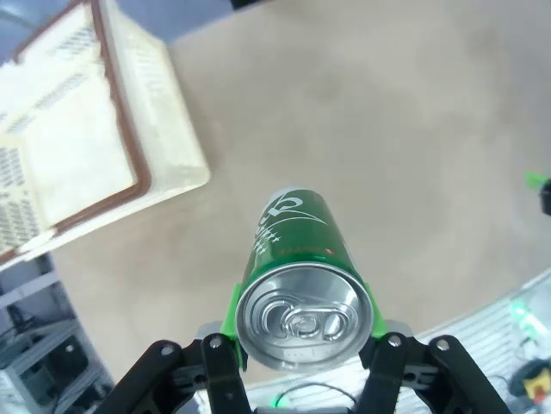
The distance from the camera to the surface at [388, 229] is 17.8 in.
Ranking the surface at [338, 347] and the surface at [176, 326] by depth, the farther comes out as the surface at [176, 326].
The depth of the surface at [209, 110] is 17.7 in.
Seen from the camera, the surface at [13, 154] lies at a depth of 17.8 in.
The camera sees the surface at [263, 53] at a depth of 16.8 in.
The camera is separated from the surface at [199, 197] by 18.5 in.
